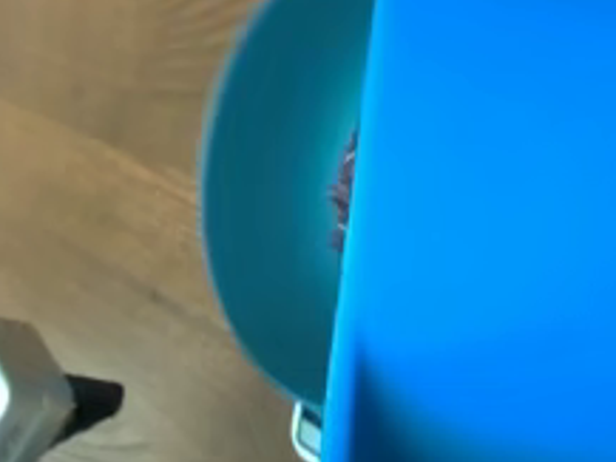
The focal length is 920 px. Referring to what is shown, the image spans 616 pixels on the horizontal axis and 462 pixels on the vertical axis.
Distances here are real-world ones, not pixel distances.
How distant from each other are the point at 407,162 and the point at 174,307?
46.5 cm

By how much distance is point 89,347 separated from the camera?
23.94 inches

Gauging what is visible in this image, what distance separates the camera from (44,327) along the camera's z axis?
651mm

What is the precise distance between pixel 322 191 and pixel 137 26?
10.10 inches

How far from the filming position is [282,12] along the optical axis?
0.356 meters

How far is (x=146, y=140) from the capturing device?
1.900 ft

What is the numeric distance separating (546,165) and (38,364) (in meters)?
0.212

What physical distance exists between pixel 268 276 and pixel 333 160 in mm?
58

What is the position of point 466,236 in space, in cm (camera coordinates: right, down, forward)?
(1.6, 0.1, 9.4)

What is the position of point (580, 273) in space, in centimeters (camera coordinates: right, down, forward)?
(2.9, 0.5, 9.6)

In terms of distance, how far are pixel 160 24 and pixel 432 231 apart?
0.511m

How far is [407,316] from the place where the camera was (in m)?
0.093

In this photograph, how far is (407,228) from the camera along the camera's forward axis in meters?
0.094

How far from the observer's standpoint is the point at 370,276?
0.305ft

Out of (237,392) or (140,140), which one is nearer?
(237,392)

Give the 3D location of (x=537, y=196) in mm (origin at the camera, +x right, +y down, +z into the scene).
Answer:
(24, -3, 96)

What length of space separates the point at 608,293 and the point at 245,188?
0.291 meters

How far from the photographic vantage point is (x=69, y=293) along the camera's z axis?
0.629m

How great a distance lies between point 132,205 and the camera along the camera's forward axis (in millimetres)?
584
